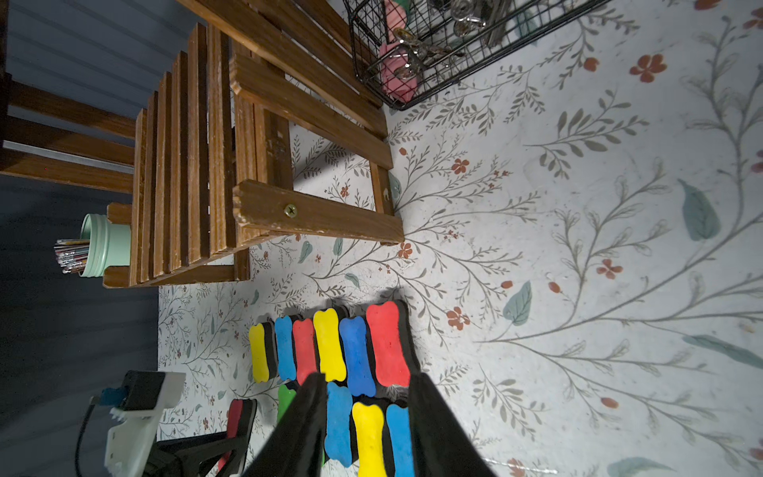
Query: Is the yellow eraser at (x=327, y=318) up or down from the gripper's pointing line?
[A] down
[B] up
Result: A
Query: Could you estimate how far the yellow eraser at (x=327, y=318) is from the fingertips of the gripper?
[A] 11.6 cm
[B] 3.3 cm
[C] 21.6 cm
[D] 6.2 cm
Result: C
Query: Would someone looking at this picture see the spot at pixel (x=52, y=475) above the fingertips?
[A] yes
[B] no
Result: B
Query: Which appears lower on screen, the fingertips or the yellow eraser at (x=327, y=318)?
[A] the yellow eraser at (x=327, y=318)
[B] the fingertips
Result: B
